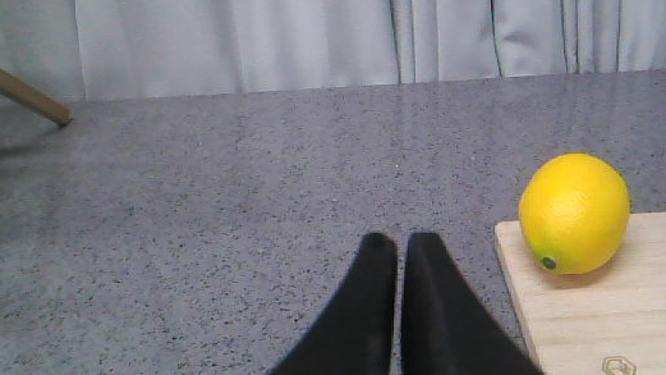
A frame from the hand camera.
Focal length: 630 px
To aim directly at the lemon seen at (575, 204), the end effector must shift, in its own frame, down.
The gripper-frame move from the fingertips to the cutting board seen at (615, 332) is 12.4 cm right, 17.8 cm down and 19.2 cm forward.
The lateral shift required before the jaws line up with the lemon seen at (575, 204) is 10.9 cm right.
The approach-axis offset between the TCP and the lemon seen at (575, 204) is 23.6 cm.
